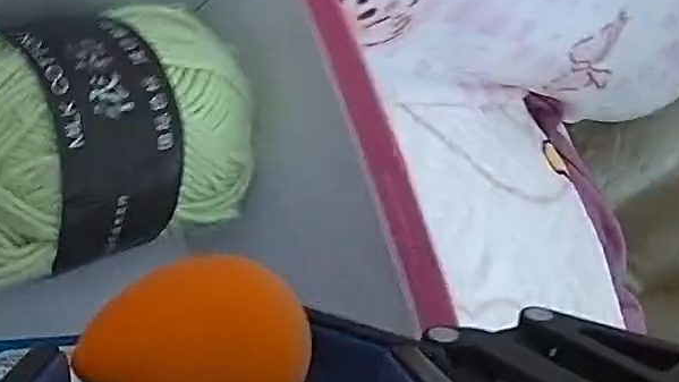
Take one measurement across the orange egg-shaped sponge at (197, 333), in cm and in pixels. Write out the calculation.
Actual size ~ 4.2 cm
Endpoints: (112, 299), (304, 376)
Size in the image = sqrt((304 - 112)**2 + (376 - 299)**2) = 207 px
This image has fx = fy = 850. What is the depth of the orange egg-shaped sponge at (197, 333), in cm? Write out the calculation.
Depth = focal length * actual size / size in the image = 850 * 4.2 / 207 = 17.2 cm
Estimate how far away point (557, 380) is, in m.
0.160
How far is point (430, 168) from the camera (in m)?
0.429
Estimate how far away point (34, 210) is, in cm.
22.5
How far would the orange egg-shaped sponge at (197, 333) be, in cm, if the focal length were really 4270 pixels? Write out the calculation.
Depth = focal length * actual size / size in the image = 4270 * 4.2 / 207 = 86.6 cm
